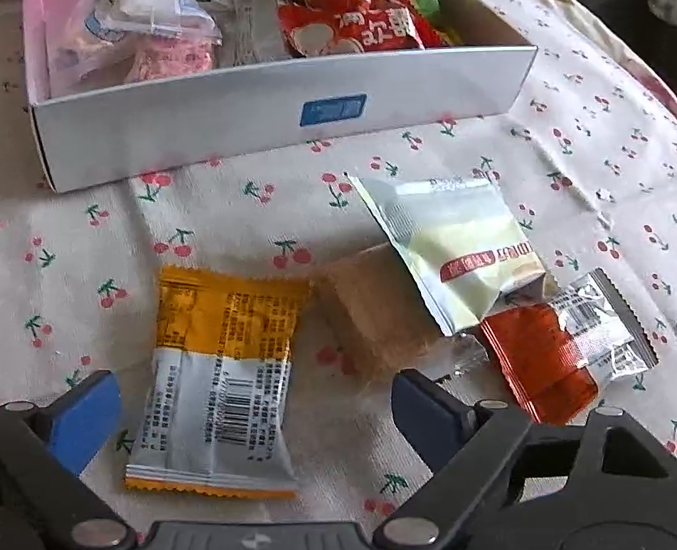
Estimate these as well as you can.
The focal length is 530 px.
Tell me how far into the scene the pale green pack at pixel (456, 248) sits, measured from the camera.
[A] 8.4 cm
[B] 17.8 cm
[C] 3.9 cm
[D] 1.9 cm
B
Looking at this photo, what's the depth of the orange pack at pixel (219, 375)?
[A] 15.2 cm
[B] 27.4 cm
A
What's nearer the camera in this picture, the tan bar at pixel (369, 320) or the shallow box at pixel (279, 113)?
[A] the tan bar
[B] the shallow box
A
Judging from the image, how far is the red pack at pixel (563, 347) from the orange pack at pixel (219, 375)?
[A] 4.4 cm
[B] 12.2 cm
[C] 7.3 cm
B
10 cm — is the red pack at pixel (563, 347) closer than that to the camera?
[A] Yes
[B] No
B
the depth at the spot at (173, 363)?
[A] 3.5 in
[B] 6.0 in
B
